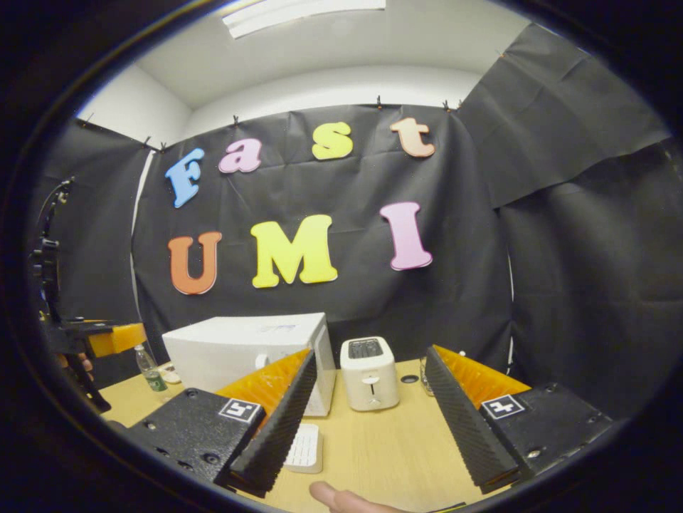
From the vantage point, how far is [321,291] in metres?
0.880

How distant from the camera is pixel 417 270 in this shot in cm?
85.2

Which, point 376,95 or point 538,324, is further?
point 376,95

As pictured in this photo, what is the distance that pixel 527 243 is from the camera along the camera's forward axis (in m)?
0.661

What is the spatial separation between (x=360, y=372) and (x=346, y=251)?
0.553 m

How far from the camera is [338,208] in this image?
36.67 inches

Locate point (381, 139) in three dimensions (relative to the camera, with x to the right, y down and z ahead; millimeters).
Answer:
(181, -642, 957)

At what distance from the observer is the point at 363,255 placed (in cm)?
88.4

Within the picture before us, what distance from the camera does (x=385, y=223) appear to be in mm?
894

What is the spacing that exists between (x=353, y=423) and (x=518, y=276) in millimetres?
843

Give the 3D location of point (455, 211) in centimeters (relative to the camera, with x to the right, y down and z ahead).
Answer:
(48.4, -22.0, 87.2)

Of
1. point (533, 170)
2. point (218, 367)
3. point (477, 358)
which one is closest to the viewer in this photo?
point (218, 367)

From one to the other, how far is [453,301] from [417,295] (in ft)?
0.506

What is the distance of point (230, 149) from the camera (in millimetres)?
968

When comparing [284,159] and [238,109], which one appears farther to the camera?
[238,109]

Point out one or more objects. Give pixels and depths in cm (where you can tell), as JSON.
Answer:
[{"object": "bottle", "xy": [147, 370]}, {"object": "microwave", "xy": [244, 353], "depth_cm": 42.9}, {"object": "toaster", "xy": [368, 372], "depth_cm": 43.8}]

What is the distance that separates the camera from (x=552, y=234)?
53.2 centimetres

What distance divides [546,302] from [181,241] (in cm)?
154.6
